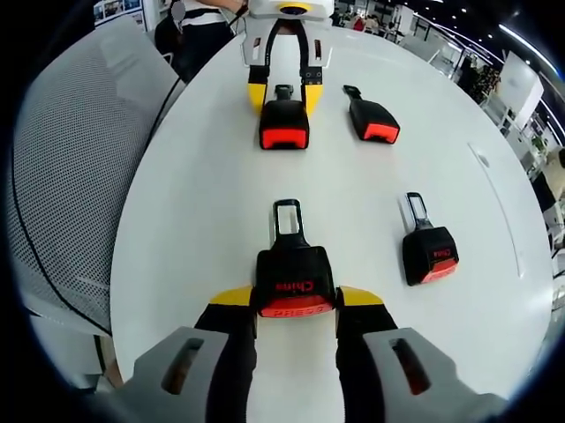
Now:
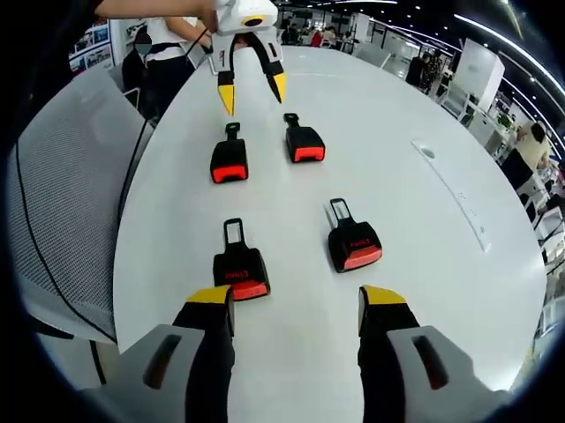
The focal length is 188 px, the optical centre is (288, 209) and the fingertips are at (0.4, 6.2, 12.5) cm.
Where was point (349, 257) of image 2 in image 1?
[431, 270]
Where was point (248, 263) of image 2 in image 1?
[313, 268]
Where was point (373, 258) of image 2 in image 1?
[448, 272]
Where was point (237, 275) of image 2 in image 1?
[295, 286]
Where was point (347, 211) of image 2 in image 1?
[423, 209]
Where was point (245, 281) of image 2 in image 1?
[307, 296]
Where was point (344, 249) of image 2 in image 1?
[427, 260]
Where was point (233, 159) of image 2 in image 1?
[290, 121]
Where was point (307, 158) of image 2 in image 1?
[377, 137]
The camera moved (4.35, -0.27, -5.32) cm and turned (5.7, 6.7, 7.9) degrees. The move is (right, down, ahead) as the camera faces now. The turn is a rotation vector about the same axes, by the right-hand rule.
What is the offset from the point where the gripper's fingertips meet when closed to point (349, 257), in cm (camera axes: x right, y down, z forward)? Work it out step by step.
In image 1: (431, 270)
Lens distortion: too large to triangulate
Depth ≈ 16.9 cm
Right of the camera ≈ 5.8 cm
Down from the camera ≈ 4.5 cm
From the fingertips = (right, down, depth) − fingertips = (5.8, 4.5, 16.9) − (0.4, 6.2, 12.5) = (5.4, -1.7, 4.4) cm
Between the fingers? no
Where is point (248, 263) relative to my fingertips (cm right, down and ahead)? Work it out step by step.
In image 1: (313, 268)
Lens distortion: small
With the camera's turn undone = (313, 268) rotated by (-5.7, -6.7, -7.9) degrees = (301, 286)
Shift in x = 301 − 248 = 53 px
Pixels from centre = 301 − 288 = 13 px
Depth = (focal length × move right − pixels from centre × move ahead) / shift = (188 × 4.35 − 13 × (-5.32)) / 53 = (817.8 − (-69.16)) / 53 = 886.96 / 53 = 16.7 cm
Right of the camera ≈ -3.7 cm
Down from the camera ≈ 4.9 cm
From the fingertips = (right, down, depth) − fingertips = (-3.7, 4.9, 16.7) − (0.4, 6.2, 12.5) = (-4.1, -1.3, 4.2) cm
Between the fingers? no
